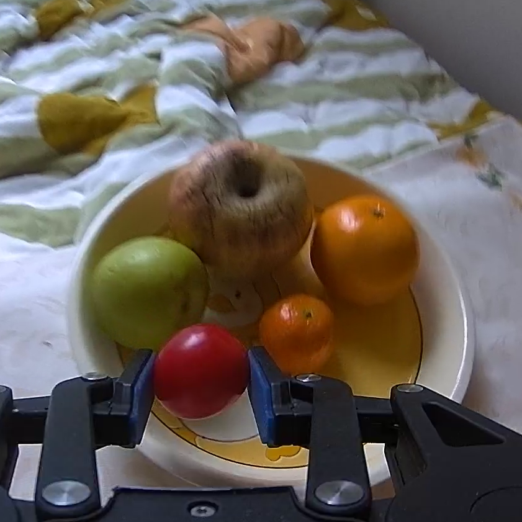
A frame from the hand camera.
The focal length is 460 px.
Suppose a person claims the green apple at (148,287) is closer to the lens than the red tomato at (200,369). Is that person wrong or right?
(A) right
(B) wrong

B

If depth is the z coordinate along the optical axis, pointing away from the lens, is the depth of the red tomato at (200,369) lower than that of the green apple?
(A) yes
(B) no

A

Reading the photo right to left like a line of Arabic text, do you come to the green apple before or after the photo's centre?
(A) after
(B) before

A

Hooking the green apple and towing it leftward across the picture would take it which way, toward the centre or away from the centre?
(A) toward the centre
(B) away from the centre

B

